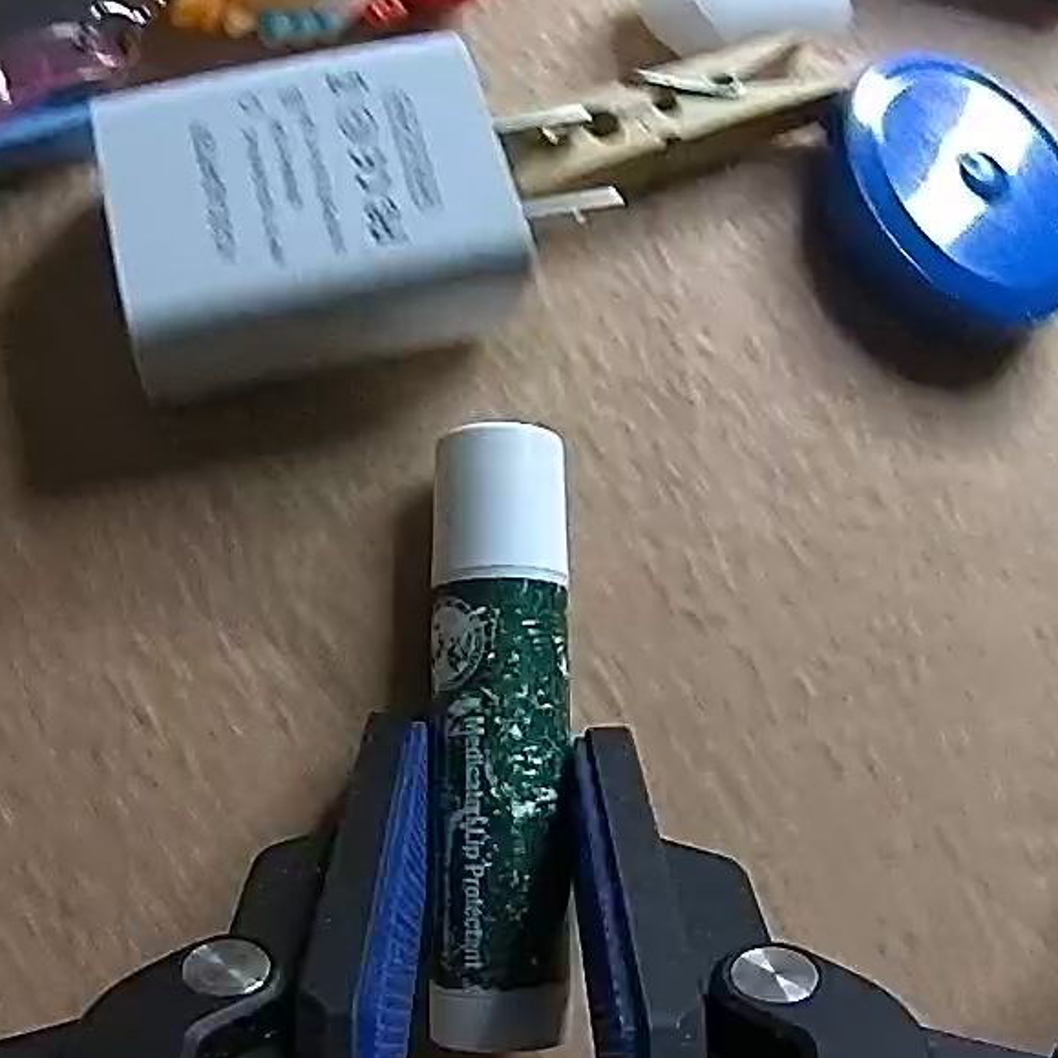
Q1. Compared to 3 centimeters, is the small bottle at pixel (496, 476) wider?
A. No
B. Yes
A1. A

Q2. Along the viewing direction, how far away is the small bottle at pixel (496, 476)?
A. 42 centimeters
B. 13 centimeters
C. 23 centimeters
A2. B

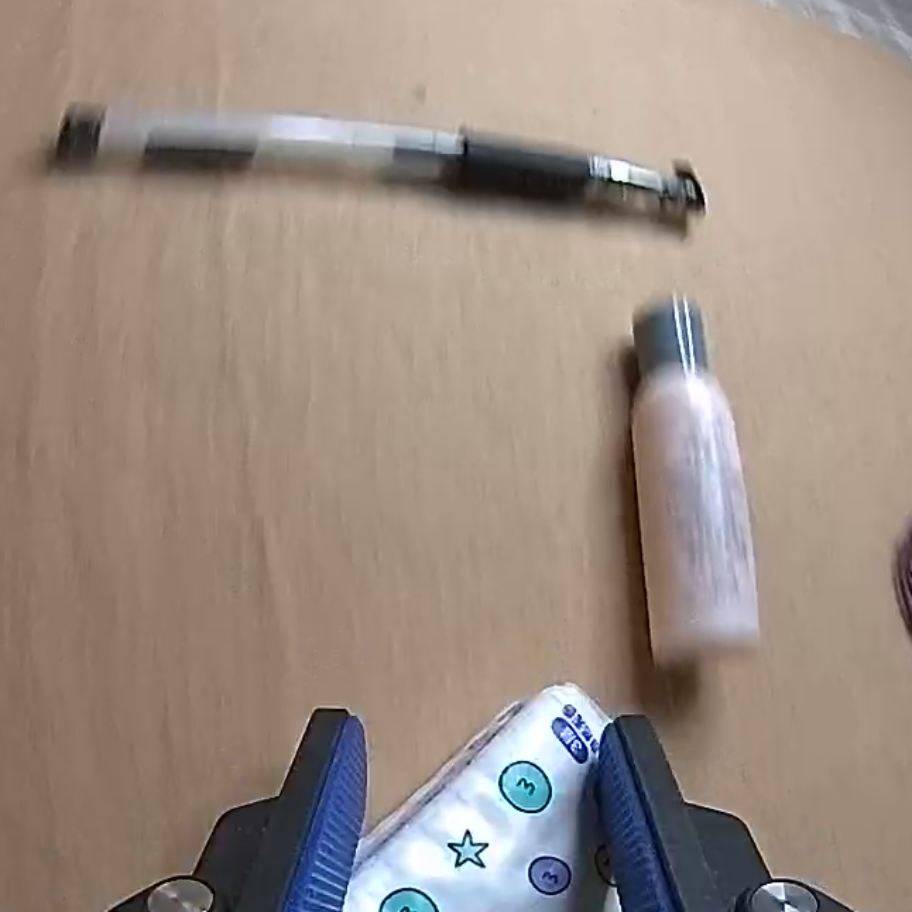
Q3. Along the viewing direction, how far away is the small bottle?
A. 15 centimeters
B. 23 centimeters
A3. A

